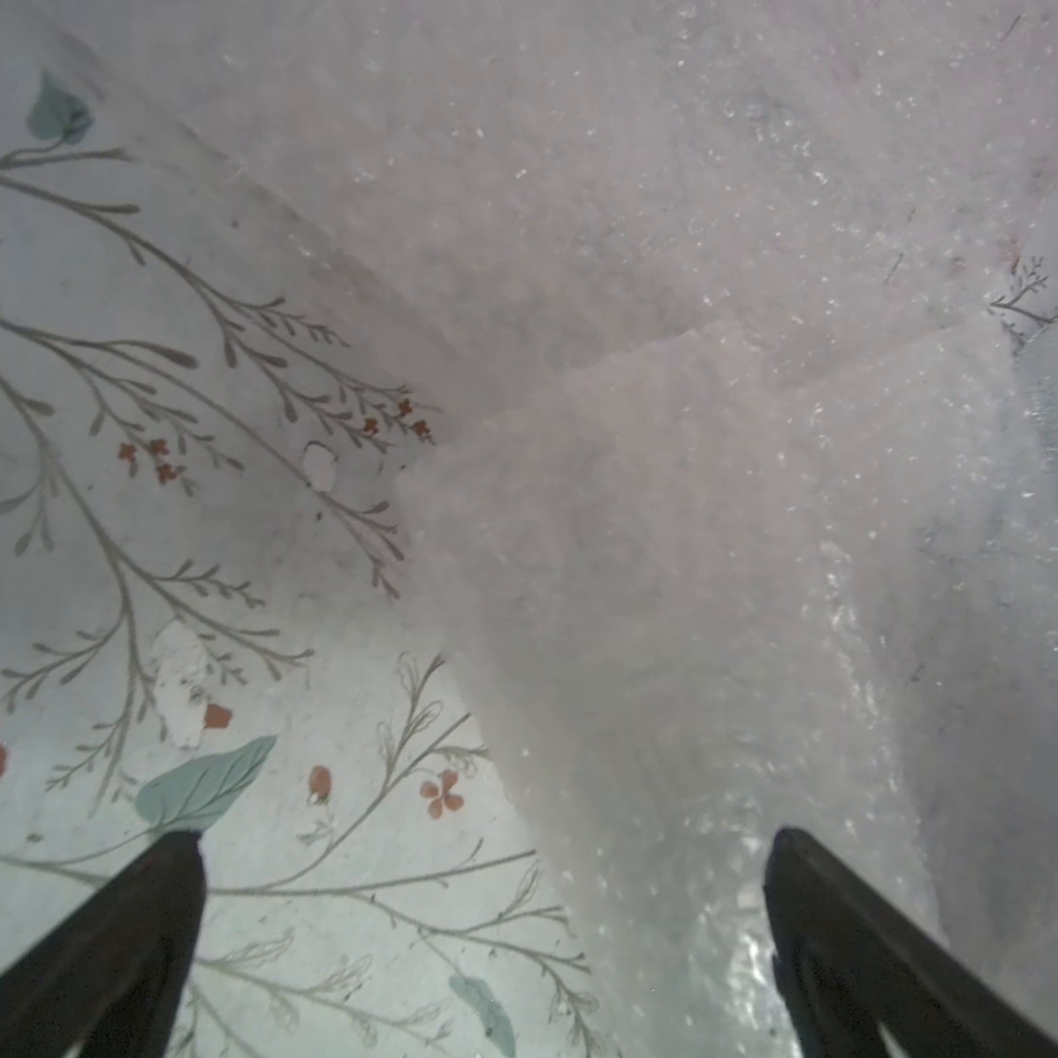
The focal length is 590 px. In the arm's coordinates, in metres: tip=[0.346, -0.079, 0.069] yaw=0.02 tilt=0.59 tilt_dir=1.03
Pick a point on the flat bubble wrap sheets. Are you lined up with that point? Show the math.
Flat bubble wrap sheets: pixel (656, 229)
Going straight down, the gripper lands at: (426, 735)
Offset right in the image ~ 0.067 m
Offset up in the image ~ 0.133 m
Image right, in the arm's axes = (cos(yaw), sin(yaw)) = (cos(0.02), sin(0.02)) = (1.000, 0.020)
Image up, in the arm's axes = (-sin(yaw), cos(yaw)) = (-0.020, 1.000)
Move = offset right * image right + offset up * image up = 0.067 * (1.000, 0.020) + 0.133 * (-0.020, 1.000) = (0.064, 0.134) m
Target = tip + move = (0.346, -0.079) + (0.064, 0.134) = (0.410, 0.055) m
Distance to move = sqrt(0.064**2 + 0.134**2) = 0.148 m
Lined up (within 0.02 m)? 0.148 >= 0.02, so no
